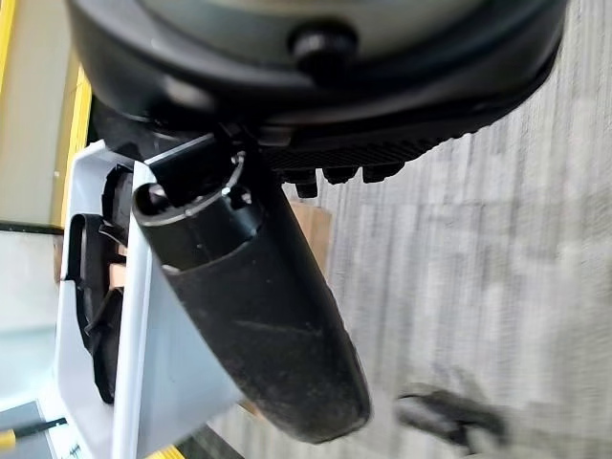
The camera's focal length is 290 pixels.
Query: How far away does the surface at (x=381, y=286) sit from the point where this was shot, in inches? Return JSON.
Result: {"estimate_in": 27.9}
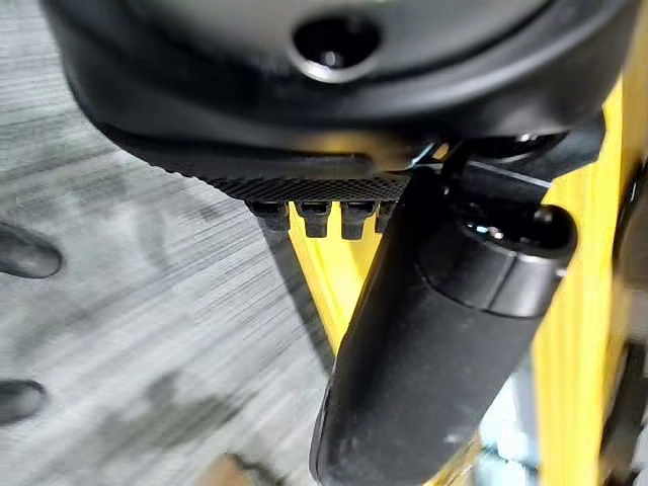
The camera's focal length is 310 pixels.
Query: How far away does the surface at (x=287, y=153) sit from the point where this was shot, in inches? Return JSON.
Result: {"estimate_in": 2.5}
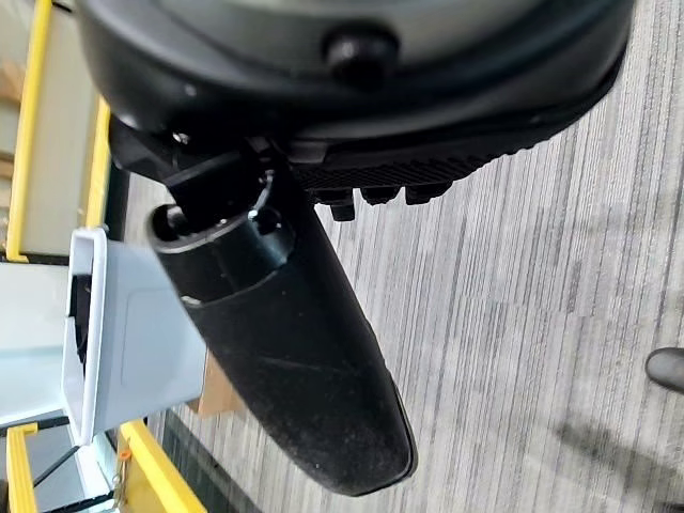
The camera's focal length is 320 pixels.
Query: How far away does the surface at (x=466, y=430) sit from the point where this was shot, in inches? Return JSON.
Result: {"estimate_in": 25.6}
